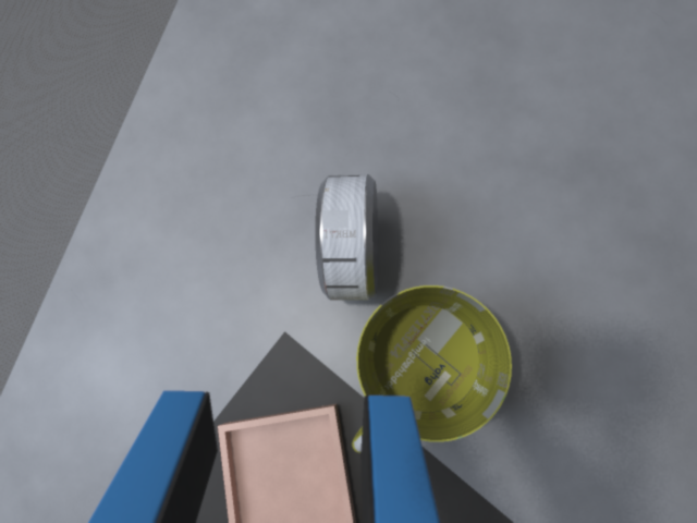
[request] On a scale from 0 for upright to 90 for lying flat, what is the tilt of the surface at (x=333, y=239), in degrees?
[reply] About 76 deg.
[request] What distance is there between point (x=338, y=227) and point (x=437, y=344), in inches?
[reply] About 4.9 inches.
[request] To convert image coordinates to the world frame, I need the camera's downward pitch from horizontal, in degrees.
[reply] About 78 deg.
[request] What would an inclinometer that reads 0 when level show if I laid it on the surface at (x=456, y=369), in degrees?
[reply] About 0 deg.
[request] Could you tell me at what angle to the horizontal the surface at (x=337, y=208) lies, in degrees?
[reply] About 12 deg.
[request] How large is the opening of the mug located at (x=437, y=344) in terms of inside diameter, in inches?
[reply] About 3.4 inches.
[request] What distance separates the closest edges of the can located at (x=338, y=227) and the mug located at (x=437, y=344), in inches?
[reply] About 0.4 inches.
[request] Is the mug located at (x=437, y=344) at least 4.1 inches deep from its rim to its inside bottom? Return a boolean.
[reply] False
